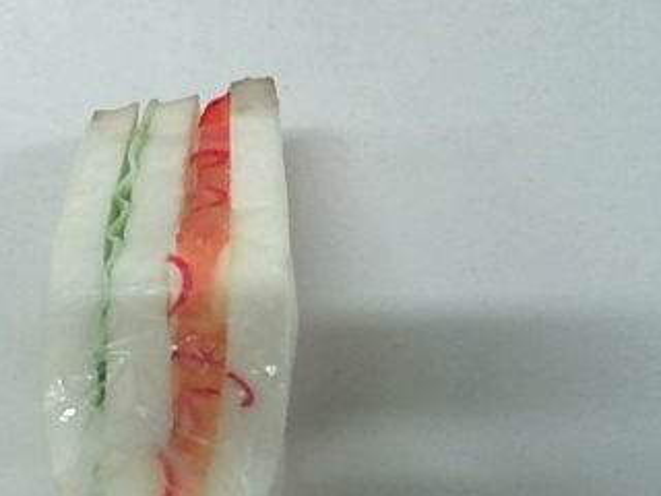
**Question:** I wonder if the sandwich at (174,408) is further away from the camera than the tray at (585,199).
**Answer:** No.

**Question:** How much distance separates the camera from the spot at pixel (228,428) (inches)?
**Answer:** 5.4 in.

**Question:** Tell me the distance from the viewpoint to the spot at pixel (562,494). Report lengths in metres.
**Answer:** 0.260 m.

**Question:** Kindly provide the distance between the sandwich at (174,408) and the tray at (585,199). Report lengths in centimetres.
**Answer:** 16.1 cm.

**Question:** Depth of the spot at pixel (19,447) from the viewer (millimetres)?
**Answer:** 237 mm.

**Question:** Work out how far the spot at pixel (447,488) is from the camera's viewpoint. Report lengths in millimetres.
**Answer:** 255 mm.

